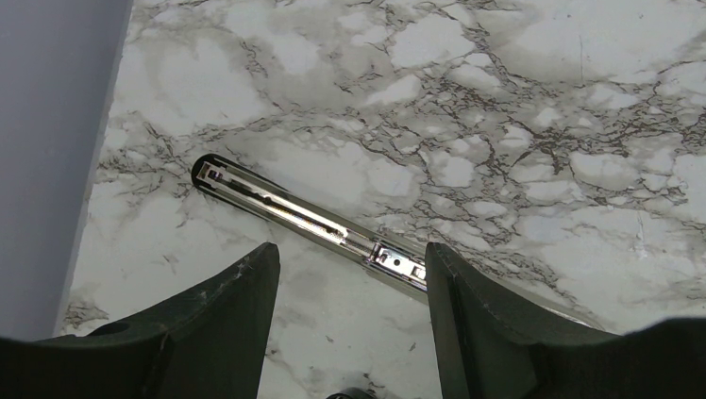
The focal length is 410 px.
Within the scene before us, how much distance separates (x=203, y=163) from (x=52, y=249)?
18.3cm

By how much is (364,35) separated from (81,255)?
28.3 centimetres

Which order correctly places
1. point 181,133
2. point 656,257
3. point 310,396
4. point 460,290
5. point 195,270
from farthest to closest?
1. point 181,133
2. point 195,270
3. point 310,396
4. point 656,257
5. point 460,290

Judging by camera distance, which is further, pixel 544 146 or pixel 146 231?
pixel 146 231

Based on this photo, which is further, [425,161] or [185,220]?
[185,220]

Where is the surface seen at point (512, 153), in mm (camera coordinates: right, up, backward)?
(105, 30, -262)

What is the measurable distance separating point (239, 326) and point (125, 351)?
48 millimetres

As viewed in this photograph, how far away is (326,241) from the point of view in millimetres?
278

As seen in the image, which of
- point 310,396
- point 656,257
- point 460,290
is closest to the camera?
point 460,290

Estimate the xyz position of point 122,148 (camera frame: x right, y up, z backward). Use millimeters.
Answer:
(-189, 42, -343)

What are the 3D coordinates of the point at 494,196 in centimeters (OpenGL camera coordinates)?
(9.2, 0.2, -26.1)

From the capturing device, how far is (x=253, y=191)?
0.286 m

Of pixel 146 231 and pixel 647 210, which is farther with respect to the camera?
pixel 146 231

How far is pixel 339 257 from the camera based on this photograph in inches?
10.98

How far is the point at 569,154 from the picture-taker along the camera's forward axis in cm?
25.3

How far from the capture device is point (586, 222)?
24.4 cm

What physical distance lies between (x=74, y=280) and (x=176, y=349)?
329mm

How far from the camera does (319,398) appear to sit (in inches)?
10.54

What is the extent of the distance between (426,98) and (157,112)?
218 millimetres

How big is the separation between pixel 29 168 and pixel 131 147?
0.082m

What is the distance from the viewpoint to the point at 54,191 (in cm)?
35.9

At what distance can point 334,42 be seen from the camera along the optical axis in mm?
310

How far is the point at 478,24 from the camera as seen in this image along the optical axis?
283 millimetres
